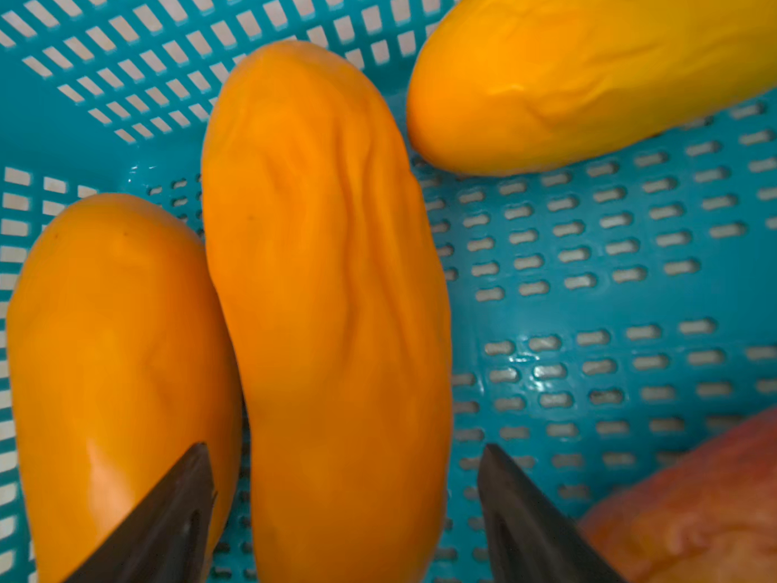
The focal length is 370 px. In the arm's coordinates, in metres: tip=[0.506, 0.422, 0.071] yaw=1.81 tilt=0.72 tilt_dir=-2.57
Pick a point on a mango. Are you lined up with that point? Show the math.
Mango: at (327, 277)
Where the gripper would land if lowered straight down: (353, 471)
Error right in the image: about 0.001 m
Error up in the image: about 0.043 m
Image right, in the arm's axes = (cos(yaw), sin(yaw)) = (cos(1.81), sin(1.81)) = (-0.237, 0.972)
Image up, in the arm's axes = (-sin(yaw), cos(yaw)) = (-0.972, -0.237)
Move = error right * image right + error up * image up = 0.001 * (-0.237, 0.972) + 0.043 * (-0.972, -0.237) = (-0.042, -0.009) m
New position = tip + move = (0.506, 0.422) + (-0.042, -0.009) = (0.464, 0.413) m
Distance to move = sqrt((-0.042)^2 + (-0.009)^2) = 0.043 m
Lined up (within 0.02 m)? 0.043 >= 0.02, so no
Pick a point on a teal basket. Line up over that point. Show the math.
Teal basket: at (673, 286)
Where the gripper would land if lowered straight down: (353, 471)
Error right in the image: about 0.096 m
Error up in the image: about 0.047 m
Image right, in the arm's axes = (cos(yaw), sin(yaw)) = (cos(1.81), sin(1.81)) = (-0.237, 0.972)
Image up, in the arm's axes = (-sin(yaw), cos(yaw)) = (-0.972, -0.237)
Move = error right * image right + error up * image up = 0.096 * (-0.237, 0.972) + 0.047 * (-0.972, -0.237) = (-0.068, 0.082) m
New position = tip + move = (0.506, 0.422) + (-0.068, 0.082) = (0.438, 0.504) m
Distance to move = sqrt((-0.068)^2 + 0.082^2) = 0.107 m
Already lined up (within 0.02 m)? 0.107 >= 0.02, so no
